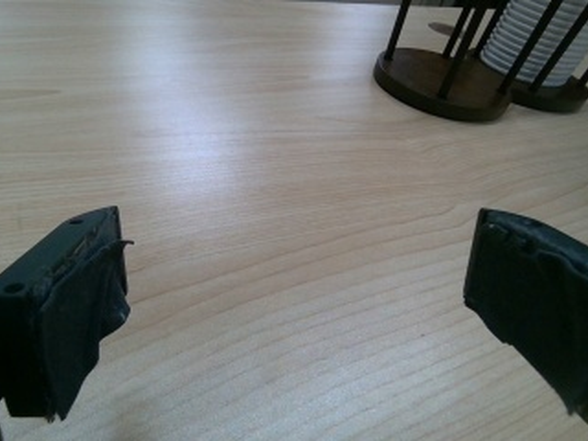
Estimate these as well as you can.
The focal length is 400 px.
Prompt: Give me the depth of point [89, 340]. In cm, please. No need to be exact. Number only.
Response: 8

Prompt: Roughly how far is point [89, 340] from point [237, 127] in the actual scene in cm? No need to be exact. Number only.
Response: 18

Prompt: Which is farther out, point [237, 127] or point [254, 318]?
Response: point [237, 127]

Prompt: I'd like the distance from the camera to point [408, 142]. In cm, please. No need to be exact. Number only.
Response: 27

